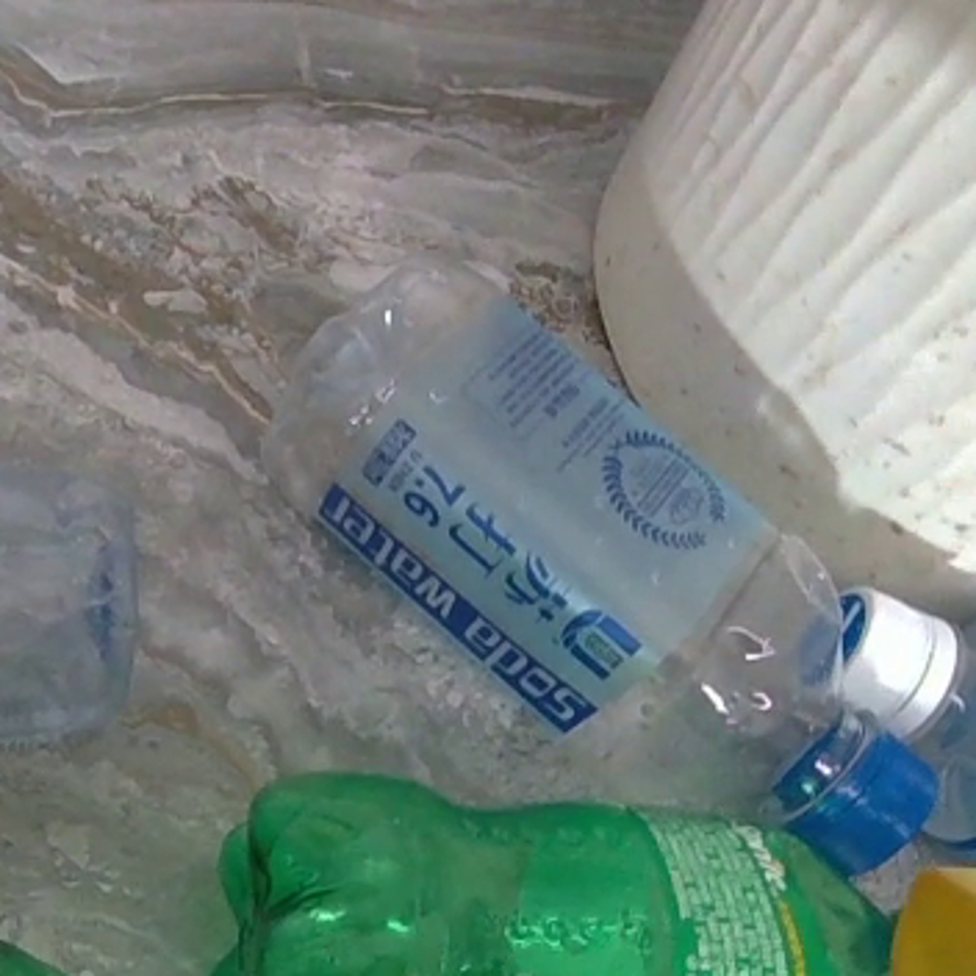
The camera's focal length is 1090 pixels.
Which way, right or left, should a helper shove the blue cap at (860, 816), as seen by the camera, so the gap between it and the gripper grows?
Right
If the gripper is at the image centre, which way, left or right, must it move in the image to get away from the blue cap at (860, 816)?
Left
